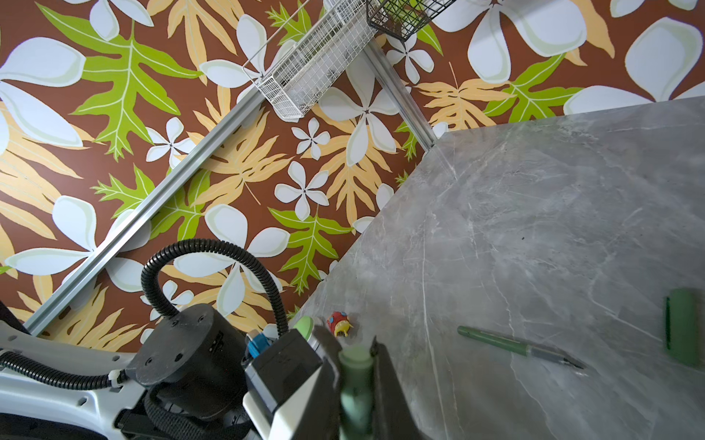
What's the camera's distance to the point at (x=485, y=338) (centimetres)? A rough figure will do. Approximately 30 cm
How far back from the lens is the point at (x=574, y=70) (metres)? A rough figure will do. Approximately 0.38 m
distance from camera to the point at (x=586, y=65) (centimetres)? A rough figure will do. Approximately 37 cm
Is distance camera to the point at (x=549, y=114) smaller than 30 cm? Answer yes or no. No
